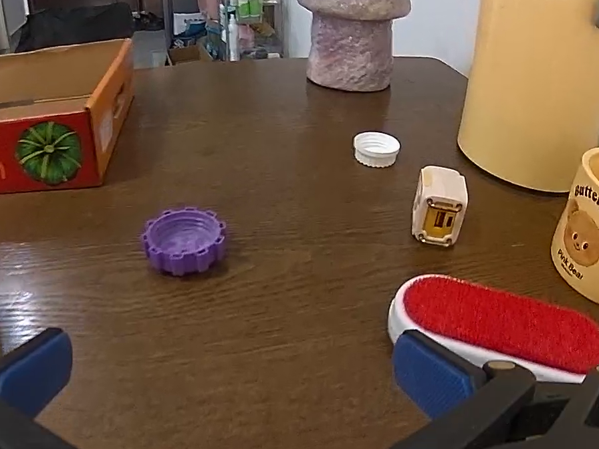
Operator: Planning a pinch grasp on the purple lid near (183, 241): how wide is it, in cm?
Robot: 5.2 centimeters
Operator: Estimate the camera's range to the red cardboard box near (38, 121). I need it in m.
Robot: 0.366 meters from the camera.
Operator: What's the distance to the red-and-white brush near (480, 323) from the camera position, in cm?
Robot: Looks like 23.3 centimeters.
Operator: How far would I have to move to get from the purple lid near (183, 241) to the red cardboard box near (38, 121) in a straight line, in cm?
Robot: Roughly 16.0 centimeters.
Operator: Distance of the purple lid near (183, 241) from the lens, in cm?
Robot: The purple lid near (183, 241) sits about 31.6 centimeters away.
